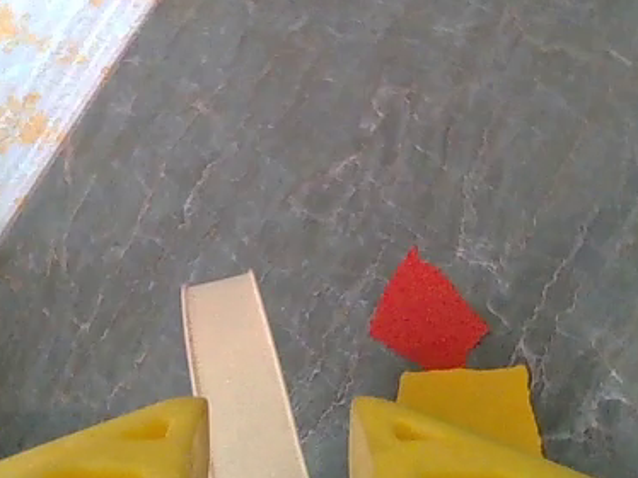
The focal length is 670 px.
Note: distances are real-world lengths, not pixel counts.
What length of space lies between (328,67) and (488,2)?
0.09 m

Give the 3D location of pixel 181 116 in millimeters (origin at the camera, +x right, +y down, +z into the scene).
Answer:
(-87, -77, 411)

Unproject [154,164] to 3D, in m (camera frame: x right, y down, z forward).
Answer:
(-0.106, -0.048, 0.421)

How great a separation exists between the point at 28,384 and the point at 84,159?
0.547ft

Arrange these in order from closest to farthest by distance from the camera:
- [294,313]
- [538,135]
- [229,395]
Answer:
[229,395], [538,135], [294,313]

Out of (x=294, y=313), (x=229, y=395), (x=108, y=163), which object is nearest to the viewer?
(x=229, y=395)

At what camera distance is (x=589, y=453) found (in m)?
0.23

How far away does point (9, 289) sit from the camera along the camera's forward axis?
1.715 feet

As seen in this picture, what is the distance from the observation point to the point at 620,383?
0.23 m

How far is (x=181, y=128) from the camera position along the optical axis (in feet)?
1.34

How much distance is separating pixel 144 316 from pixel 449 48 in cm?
23.6

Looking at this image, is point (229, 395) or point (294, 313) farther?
point (294, 313)

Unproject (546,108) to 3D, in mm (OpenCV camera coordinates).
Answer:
(88, -51, 260)

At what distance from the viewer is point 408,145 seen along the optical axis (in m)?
0.30

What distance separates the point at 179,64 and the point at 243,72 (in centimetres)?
6.4

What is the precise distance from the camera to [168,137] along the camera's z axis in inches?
16.38

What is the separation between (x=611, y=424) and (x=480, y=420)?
0.151 feet

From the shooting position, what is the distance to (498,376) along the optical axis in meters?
0.26

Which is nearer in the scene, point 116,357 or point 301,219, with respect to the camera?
point 301,219

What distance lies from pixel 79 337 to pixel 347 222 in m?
0.23

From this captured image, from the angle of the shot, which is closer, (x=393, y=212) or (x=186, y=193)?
(x=393, y=212)

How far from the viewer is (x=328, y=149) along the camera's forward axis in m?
0.33

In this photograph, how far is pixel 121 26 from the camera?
0.46 metres
